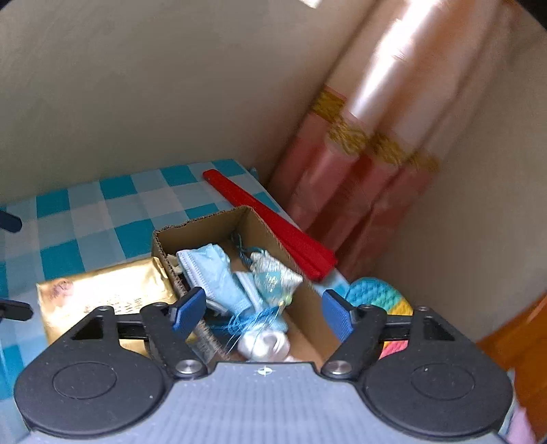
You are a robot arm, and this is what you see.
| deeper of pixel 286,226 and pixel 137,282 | pixel 286,226 |
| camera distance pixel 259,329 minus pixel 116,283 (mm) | 34 |
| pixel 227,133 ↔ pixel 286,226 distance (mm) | 214 |
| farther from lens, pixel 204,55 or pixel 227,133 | pixel 227,133 |
